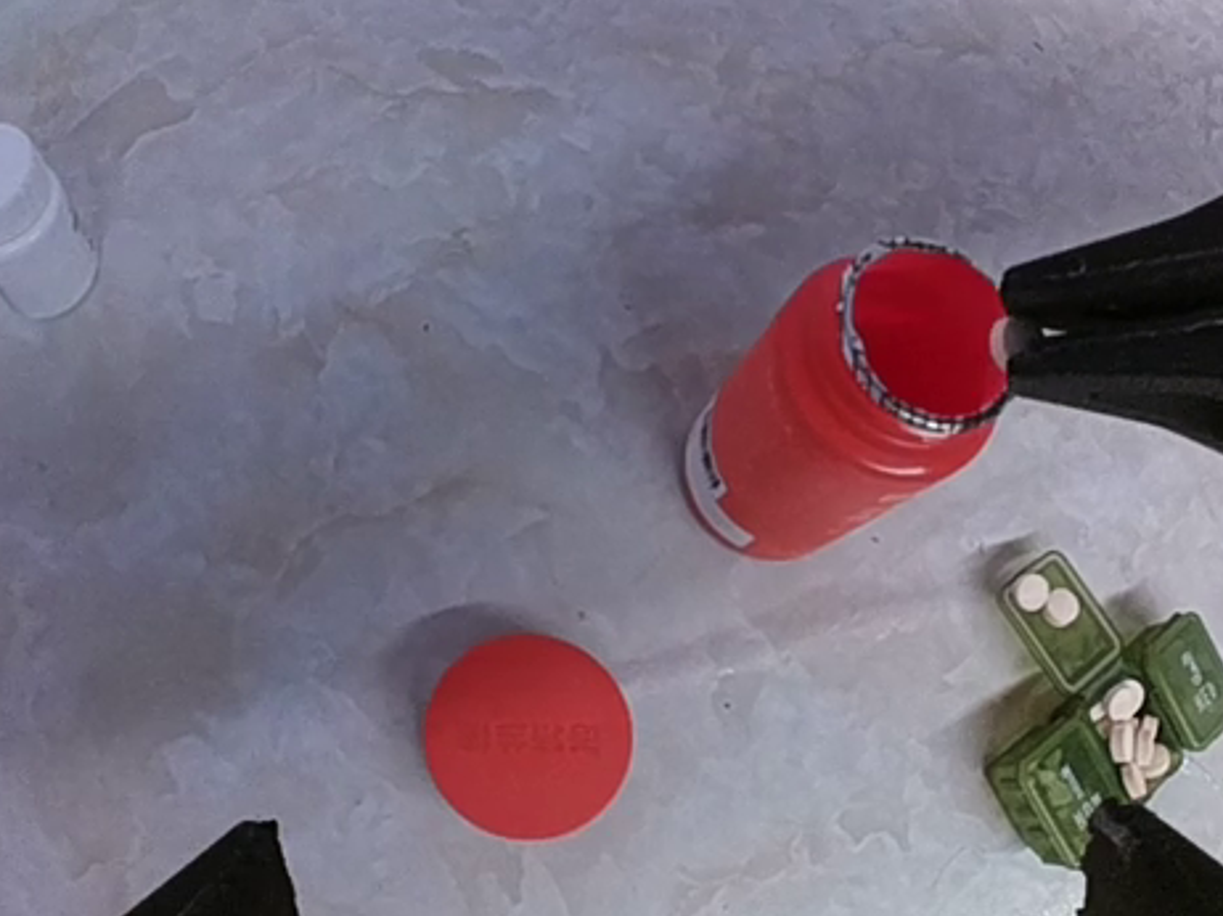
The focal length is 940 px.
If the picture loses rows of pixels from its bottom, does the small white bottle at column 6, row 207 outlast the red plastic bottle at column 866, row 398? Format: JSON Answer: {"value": "yes"}
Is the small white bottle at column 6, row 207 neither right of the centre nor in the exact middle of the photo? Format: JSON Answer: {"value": "yes"}
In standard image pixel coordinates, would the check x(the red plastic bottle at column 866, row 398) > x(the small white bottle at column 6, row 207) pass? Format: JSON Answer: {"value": "yes"}
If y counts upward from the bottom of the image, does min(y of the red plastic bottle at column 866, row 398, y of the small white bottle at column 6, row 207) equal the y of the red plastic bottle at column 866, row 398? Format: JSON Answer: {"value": "yes"}
